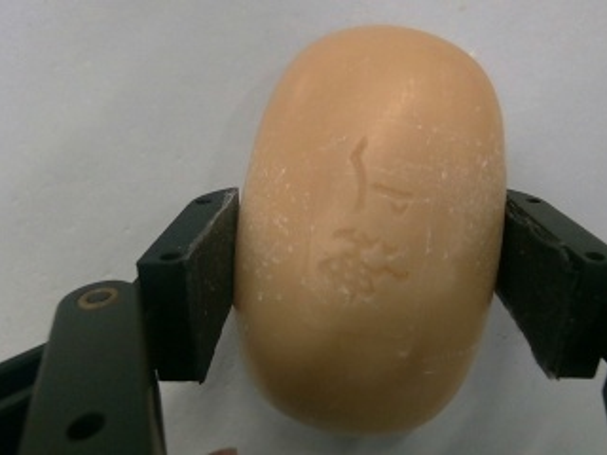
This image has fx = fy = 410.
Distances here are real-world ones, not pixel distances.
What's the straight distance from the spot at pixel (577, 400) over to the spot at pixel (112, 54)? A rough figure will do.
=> Approximately 16 cm.
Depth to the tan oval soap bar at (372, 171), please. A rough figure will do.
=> Approximately 8 cm.
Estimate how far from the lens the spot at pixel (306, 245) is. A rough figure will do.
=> Approximately 8 cm.
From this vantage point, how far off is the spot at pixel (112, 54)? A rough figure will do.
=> Approximately 12 cm.
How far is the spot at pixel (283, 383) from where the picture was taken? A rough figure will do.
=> Approximately 8 cm.
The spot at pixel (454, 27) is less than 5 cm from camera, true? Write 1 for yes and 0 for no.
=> 0
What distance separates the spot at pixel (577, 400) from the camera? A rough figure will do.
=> Approximately 10 cm.
